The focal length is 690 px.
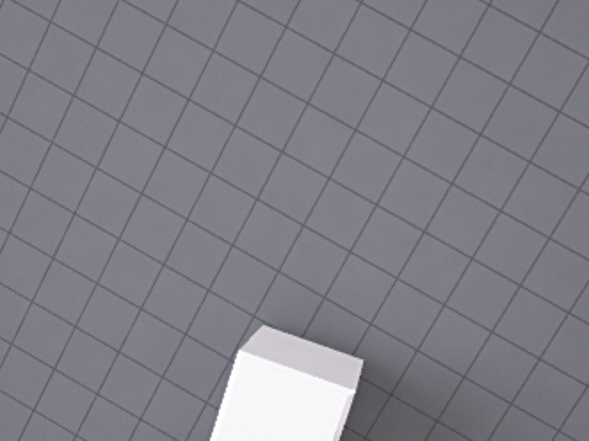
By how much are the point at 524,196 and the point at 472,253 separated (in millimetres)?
18

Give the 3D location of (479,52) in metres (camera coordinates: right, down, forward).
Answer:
(0.043, -0.039, 0.160)

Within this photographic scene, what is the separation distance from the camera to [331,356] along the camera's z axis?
0.16m

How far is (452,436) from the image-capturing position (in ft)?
0.55

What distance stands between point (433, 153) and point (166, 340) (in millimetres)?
83

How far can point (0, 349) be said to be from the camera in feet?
0.61

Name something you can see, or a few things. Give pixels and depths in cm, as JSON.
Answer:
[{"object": "cube", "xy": [283, 411], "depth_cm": 14.7}]

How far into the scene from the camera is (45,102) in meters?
0.18

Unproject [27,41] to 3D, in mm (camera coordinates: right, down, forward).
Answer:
(-66, -44, 179)

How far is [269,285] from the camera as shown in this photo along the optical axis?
0.567 ft

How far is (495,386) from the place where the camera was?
16.5 cm

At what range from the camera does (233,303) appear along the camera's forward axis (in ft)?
0.57

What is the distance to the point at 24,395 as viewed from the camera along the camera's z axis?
187 millimetres
